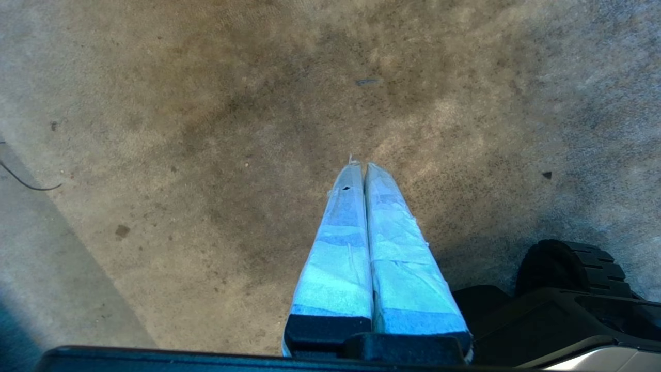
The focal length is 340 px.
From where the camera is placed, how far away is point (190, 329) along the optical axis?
0.572 m

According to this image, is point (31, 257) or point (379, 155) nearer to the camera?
point (379, 155)

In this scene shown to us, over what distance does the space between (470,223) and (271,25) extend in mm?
394

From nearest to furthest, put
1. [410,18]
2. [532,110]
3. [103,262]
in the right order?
1. [410,18]
2. [532,110]
3. [103,262]

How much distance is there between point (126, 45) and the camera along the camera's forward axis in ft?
1.433

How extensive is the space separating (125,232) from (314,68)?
1.260 feet

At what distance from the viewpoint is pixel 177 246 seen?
523 millimetres

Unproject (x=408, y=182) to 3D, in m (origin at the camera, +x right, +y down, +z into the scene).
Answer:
(0.114, -0.012, 0.484)

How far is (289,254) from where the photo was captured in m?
0.522

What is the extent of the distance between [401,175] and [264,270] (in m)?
0.261

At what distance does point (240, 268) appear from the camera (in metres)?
0.532

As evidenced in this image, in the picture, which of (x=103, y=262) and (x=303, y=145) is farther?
(x=103, y=262)

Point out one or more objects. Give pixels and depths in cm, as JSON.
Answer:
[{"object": "black base wheel", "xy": [568, 261], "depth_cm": 42.3}]

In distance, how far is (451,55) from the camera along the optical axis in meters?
0.430

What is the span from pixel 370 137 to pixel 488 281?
302 millimetres

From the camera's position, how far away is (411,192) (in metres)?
0.488

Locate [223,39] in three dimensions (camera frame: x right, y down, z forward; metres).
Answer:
(-0.138, -0.197, 0.431)

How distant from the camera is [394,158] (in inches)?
18.63
